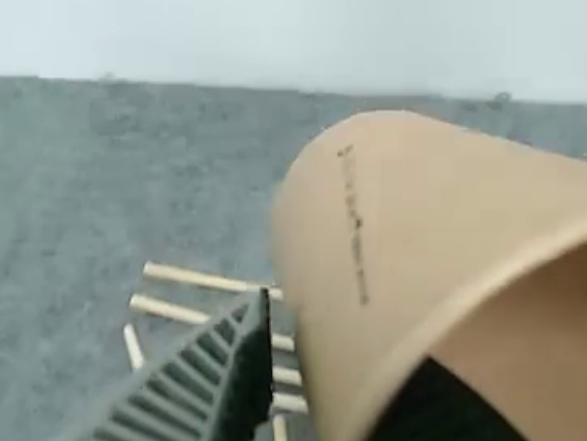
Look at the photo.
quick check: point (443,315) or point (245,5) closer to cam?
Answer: point (443,315)
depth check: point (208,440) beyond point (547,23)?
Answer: nope
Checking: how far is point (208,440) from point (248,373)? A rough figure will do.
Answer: 2 cm
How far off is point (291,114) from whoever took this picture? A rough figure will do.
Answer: 47 cm
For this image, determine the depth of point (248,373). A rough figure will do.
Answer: 12 cm
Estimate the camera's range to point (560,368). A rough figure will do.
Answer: 15 cm
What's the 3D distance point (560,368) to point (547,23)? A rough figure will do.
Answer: 42 cm
